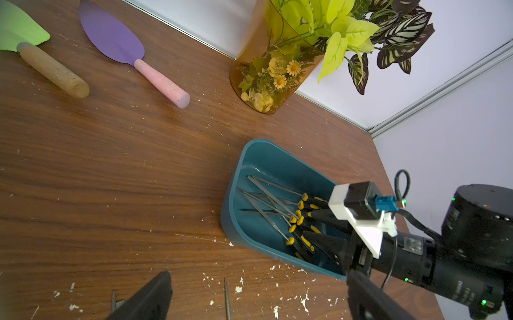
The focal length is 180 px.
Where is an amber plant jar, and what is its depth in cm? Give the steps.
Location: (278, 58)
Edges: (243, 100), (291, 27)
Apparent size = √((291 - 243)² + (100 - 27)²) = 87 px
Physical size ≈ 16.0 cm
Depth = focal length × physical size / apparent size = 180 × 16.0 / 87 = 33.1 cm
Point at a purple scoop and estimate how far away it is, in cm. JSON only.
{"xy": [109, 35], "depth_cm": 29.5}
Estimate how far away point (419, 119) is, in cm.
65.3
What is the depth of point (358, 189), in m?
0.198
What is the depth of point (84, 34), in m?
0.282
